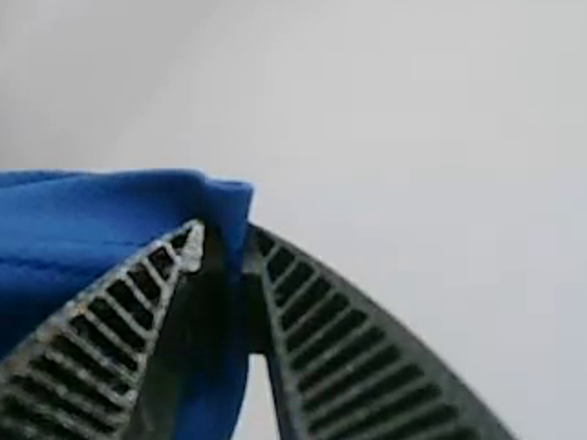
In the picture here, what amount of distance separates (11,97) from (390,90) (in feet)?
3.693

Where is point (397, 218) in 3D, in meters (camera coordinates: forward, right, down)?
(1.008, 0.125, -0.003)

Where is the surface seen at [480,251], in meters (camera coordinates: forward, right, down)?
(0.902, 0.198, 0.032)

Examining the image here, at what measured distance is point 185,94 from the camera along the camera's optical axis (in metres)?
1.542

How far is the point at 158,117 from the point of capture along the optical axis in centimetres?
156.1

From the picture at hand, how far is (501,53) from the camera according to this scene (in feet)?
3.446

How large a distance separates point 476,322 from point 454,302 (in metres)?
0.039

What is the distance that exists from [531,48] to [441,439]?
99.7cm

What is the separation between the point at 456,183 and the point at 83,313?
2.930ft

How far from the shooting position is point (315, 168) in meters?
1.164

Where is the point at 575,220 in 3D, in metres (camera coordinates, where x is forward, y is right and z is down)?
(0.844, 0.279, -0.001)

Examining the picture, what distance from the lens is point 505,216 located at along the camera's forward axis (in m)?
0.904

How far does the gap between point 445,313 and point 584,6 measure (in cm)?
41.8

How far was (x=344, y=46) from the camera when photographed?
1293 millimetres

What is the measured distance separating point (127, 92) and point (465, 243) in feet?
3.152

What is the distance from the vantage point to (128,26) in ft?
5.957

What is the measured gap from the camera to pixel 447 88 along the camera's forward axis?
1079 mm

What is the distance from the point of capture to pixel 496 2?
1113 mm
